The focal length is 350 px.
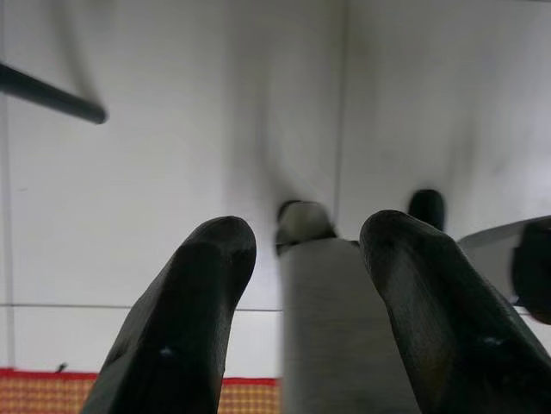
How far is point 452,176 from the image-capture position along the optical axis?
0.622 meters

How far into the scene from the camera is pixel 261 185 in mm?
608

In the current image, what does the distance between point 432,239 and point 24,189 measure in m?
0.710

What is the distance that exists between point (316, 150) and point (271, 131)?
8.4cm

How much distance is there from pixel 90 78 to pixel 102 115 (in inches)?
2.53

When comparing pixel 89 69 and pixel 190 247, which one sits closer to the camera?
pixel 190 247

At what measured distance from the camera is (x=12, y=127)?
0.585 m

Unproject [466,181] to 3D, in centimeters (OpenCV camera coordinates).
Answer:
(33.4, -4.5, 62.3)

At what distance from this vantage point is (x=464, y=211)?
0.622m

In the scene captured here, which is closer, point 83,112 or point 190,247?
point 190,247

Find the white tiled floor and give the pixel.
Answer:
(171, 172)

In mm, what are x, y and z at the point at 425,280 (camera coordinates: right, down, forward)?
(29, 14, 68)

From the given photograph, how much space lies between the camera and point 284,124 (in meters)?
0.605

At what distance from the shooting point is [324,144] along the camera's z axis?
0.610 meters

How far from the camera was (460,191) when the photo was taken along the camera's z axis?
0.622m

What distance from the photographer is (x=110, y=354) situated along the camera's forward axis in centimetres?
6.4

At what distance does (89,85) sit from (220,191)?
11.02 inches
